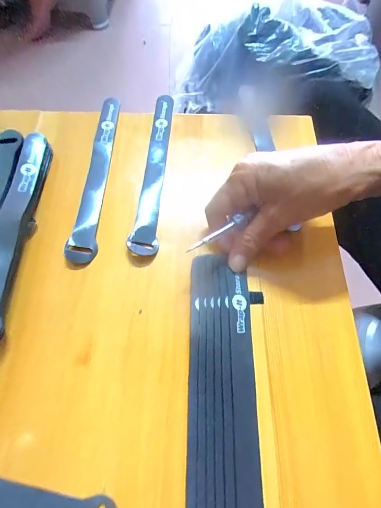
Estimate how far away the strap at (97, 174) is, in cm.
29.2
